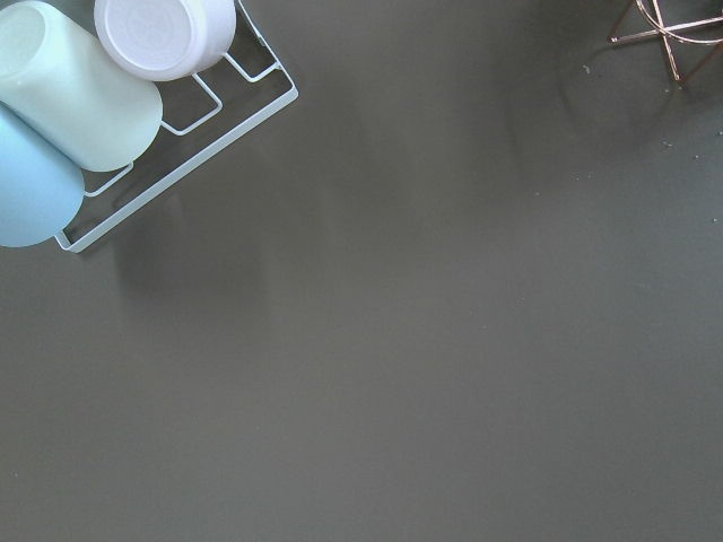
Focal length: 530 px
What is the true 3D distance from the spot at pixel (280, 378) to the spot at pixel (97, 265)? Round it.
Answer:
Going straight from the spot at pixel (280, 378) to the spot at pixel (97, 265) covers 7 inches.
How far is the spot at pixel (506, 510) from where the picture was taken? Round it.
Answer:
The distance from the camera to the spot at pixel (506, 510) is 15 inches.
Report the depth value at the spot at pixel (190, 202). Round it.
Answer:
Seen from the camera, the spot at pixel (190, 202) lies at a depth of 17 inches.
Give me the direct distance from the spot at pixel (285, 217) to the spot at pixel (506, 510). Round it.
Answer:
Straight-line distance, the spot at pixel (285, 217) to the spot at pixel (506, 510): 11 inches.
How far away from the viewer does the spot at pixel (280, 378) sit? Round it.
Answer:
The depth of the spot at pixel (280, 378) is 16 inches.
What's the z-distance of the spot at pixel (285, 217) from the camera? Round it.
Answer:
The range from the camera to the spot at pixel (285, 217) is 16 inches.
